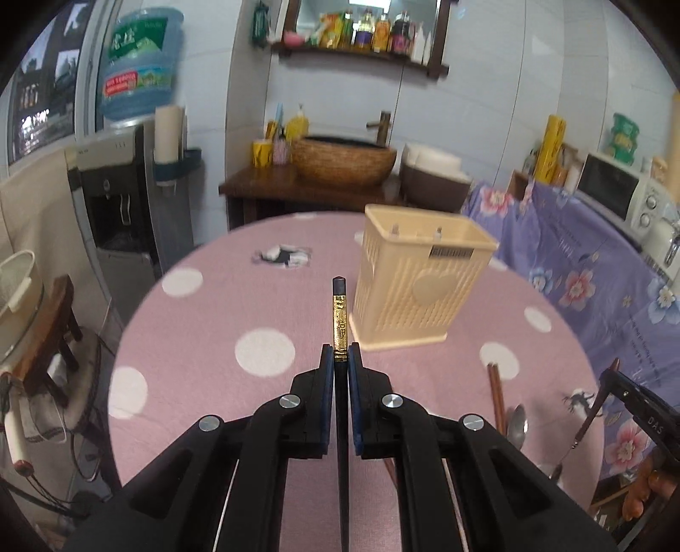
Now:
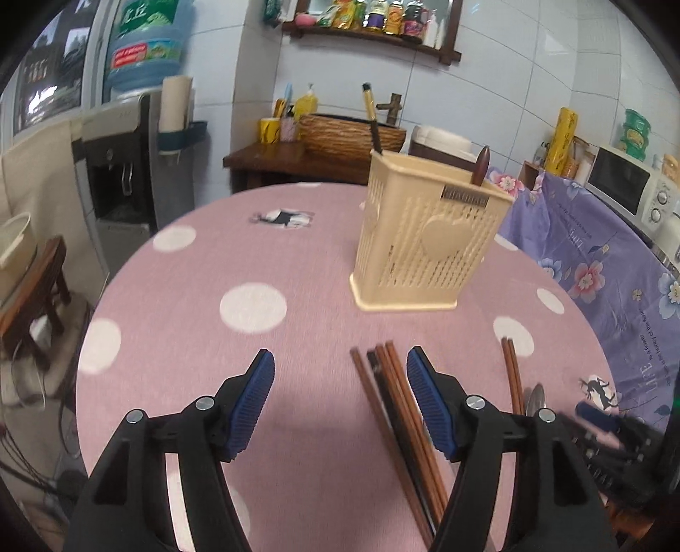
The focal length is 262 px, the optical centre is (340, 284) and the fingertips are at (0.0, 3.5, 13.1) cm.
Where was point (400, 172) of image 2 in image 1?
[391, 241]
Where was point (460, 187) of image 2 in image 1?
[446, 246]
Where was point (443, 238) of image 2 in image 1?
[431, 289]
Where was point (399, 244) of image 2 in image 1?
[393, 295]
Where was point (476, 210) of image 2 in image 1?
[461, 262]
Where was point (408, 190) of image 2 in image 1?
[399, 254]
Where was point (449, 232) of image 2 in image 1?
[437, 283]
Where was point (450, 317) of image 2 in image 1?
[441, 349]
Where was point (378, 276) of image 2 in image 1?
[375, 321]
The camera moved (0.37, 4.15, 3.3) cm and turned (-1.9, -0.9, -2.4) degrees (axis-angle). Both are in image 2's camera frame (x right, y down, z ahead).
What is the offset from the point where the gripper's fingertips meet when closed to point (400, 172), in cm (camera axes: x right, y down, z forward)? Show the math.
Same point in image 1: (391, 241)
Lens distortion: too large to triangulate
Depth ~ 18.0 cm
Right of the camera ~ 4.4 cm
Down from the camera ~ -8.5 cm
Offset = (right, down, depth) - fingertips = (4.4, -8.5, 18.0) - (0.0, 3.5, 13.1) = (4.4, -12.0, 4.9) cm
If I closed now, would that point be between the fingertips? no
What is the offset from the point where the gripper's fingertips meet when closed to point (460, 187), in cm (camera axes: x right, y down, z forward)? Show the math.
Same point in image 1: (446, 246)
Lens distortion: too large to triangulate
Depth ~ 19.3 cm
Right of the camera ~ 10.0 cm
Down from the camera ~ -8.2 cm
Offset = (right, down, depth) - fingertips = (10.0, -8.2, 19.3) - (0.0, 3.5, 13.1) = (10.0, -11.7, 6.2) cm
If I closed now, would that point be between the fingertips? no
